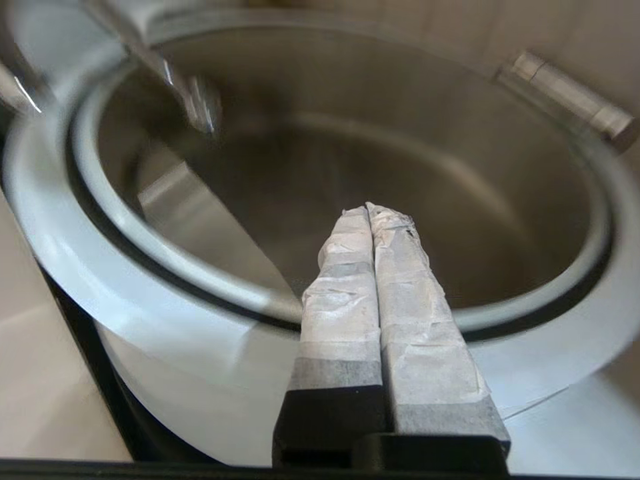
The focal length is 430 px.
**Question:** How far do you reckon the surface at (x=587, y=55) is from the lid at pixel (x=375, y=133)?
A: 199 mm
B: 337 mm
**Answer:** A

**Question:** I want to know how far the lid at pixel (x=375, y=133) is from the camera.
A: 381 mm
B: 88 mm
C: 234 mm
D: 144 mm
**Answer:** A

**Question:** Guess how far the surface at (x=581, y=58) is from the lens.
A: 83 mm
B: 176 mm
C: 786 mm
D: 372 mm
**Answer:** D

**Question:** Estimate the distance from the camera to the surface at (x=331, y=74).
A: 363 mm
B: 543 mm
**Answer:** A

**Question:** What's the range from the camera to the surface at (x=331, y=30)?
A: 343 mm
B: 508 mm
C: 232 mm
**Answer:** A

